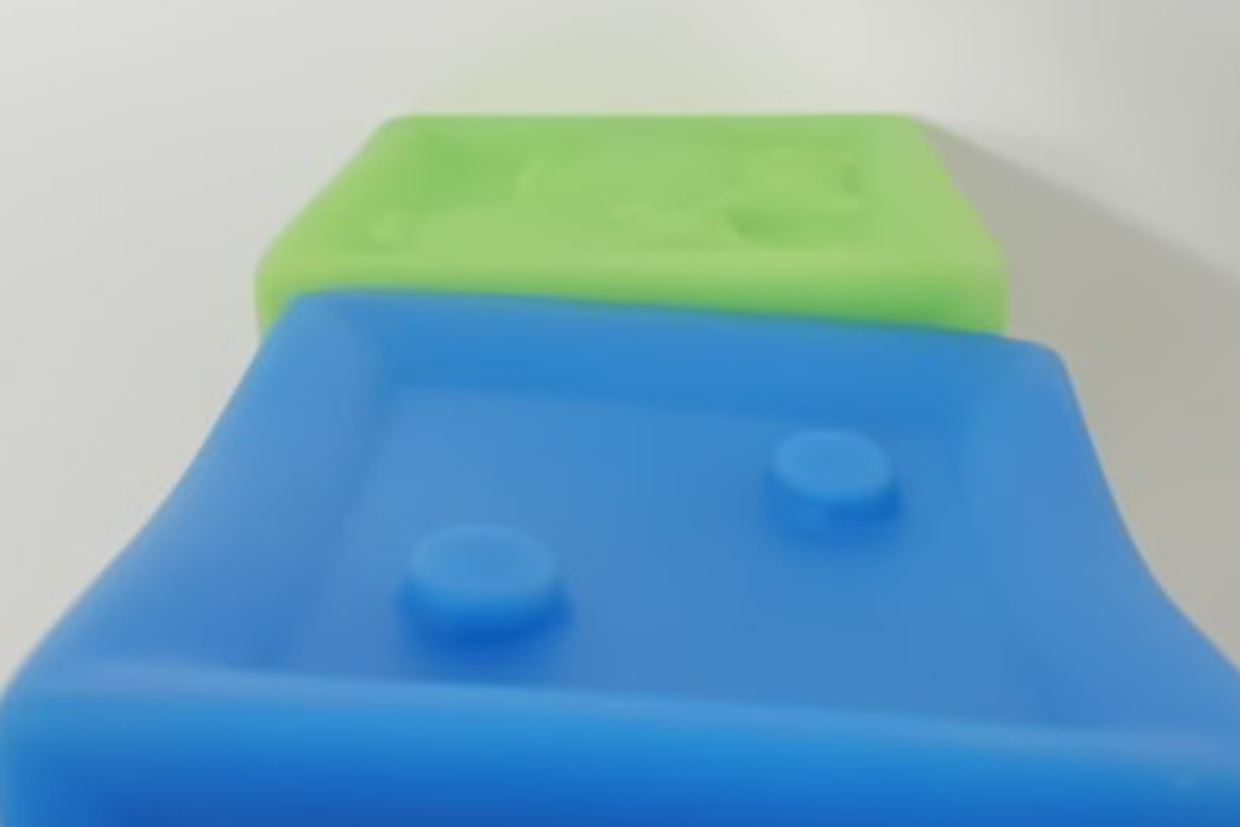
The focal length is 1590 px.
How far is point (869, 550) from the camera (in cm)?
9.0
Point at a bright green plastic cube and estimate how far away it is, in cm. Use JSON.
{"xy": [834, 219], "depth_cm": 12.5}
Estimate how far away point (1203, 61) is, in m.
0.156
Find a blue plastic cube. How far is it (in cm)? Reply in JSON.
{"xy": [569, 664], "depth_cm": 7.8}
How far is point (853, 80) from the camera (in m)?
0.157
